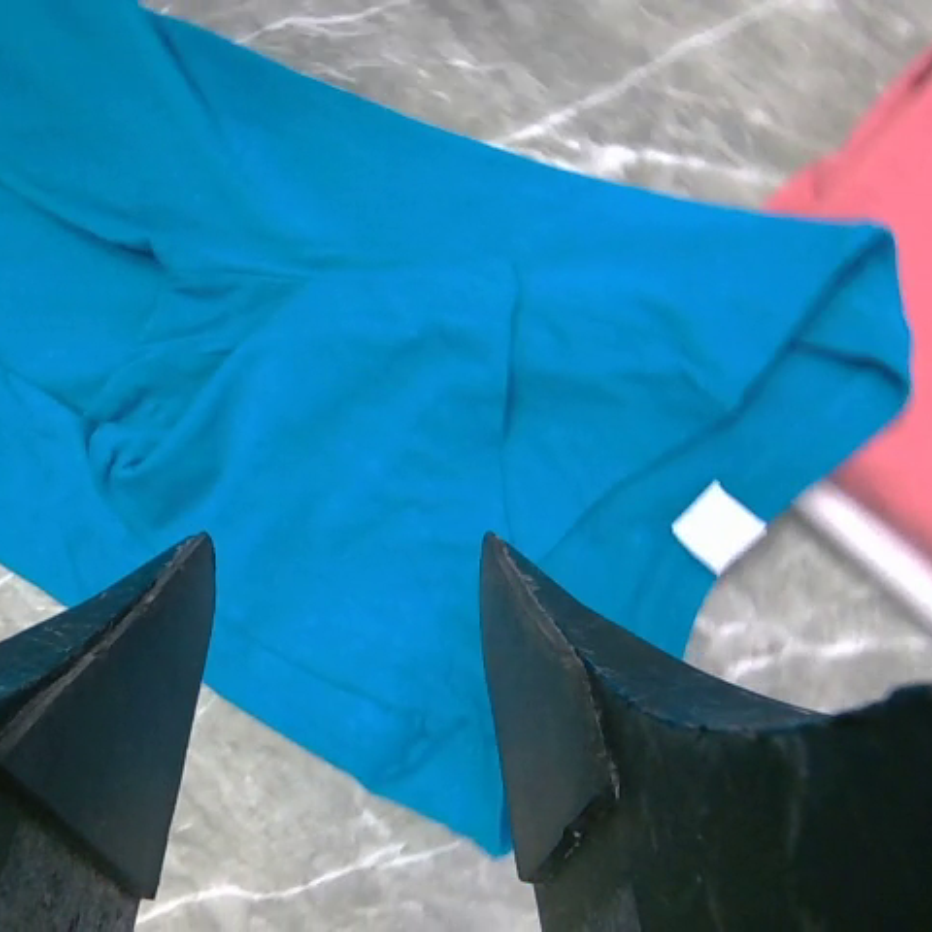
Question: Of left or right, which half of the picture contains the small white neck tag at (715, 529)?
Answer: Right

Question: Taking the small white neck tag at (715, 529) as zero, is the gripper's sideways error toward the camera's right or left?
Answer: Left

